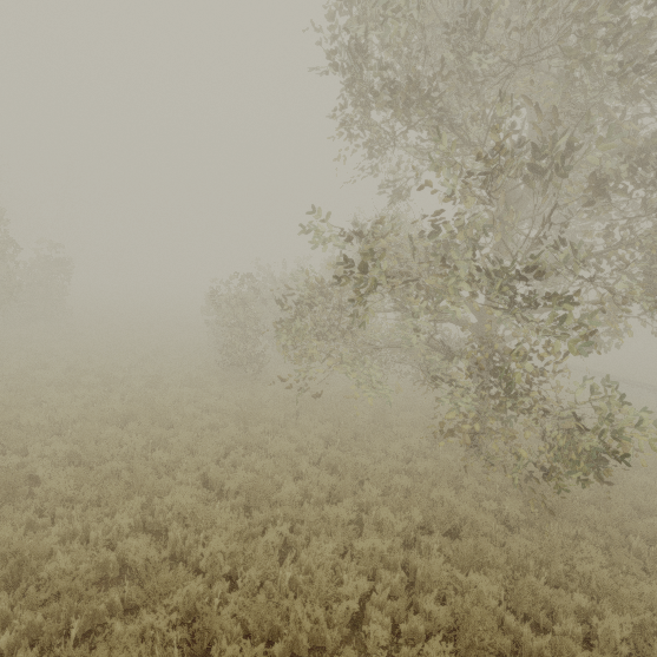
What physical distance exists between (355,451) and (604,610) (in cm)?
583

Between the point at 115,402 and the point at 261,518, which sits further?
the point at 115,402

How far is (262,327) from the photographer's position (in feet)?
52.5

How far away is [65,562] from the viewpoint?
522cm

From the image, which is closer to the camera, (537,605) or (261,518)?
(537,605)

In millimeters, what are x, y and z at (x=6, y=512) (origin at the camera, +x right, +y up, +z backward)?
(-5342, -3055, -5969)

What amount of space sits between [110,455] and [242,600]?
4927mm

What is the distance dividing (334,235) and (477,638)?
6.27m

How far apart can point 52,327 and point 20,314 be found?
1.65 meters

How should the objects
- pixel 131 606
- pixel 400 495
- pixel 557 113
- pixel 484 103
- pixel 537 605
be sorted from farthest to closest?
pixel 400 495
pixel 484 103
pixel 557 113
pixel 537 605
pixel 131 606

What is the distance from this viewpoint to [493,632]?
5.06 meters

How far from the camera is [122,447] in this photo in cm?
916

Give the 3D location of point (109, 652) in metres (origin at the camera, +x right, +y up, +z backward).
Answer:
(-2.39, -3.53, -3.93)

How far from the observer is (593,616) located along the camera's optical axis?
555 centimetres

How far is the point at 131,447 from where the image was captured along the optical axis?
8.76 meters

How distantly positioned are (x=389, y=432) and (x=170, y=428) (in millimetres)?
6441

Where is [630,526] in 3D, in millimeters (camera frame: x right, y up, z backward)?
(6559, -4342, -8435)

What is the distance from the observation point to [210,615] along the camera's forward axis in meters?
4.57

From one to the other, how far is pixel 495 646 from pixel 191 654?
12.8 feet

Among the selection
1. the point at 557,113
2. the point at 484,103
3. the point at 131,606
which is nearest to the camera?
the point at 131,606

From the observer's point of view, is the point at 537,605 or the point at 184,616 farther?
the point at 537,605

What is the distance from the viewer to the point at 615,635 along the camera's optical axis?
540cm

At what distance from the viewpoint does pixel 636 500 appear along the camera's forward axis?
968 centimetres
